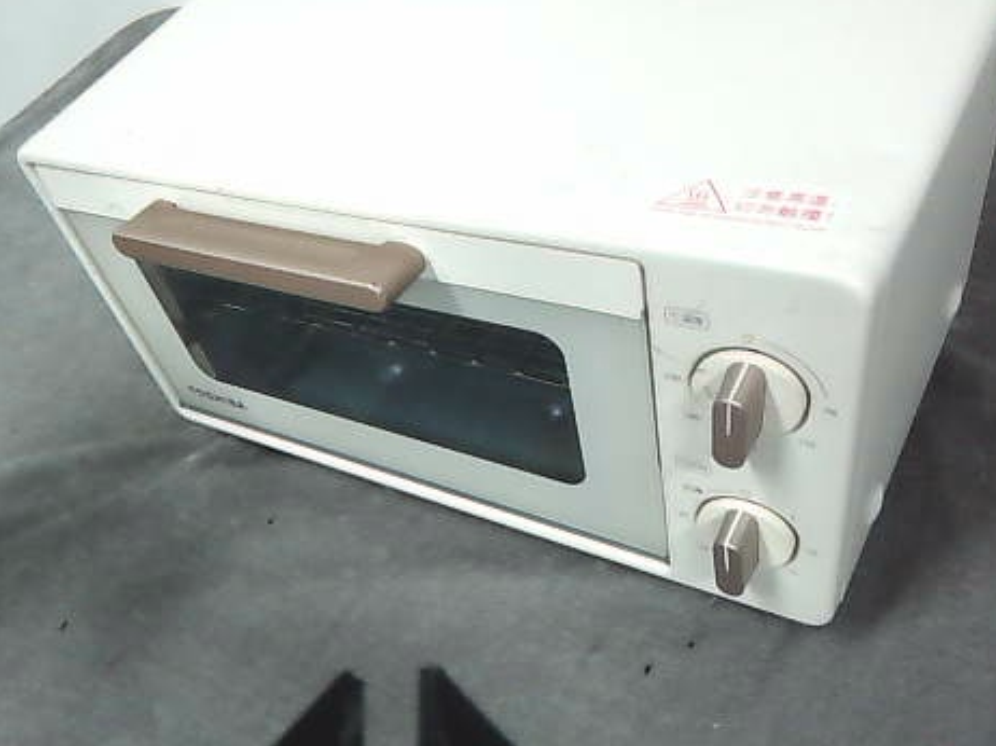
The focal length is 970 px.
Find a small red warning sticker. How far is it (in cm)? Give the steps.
Position in the image: (759, 203)
Endpoints: (665, 197), (835, 211)
Size in pixels = √((835 - 665)² + (211 - 197)²) = 171 px
Actual size ≈ 4.7 cm
Distance = focal length · actual size / size in pixels = 970 · 4.7 / 171 = 26.7 cm
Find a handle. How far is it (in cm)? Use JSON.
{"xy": [365, 277], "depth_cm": 33.2}
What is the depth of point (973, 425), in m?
0.449
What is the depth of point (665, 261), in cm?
28.4
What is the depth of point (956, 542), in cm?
41.5
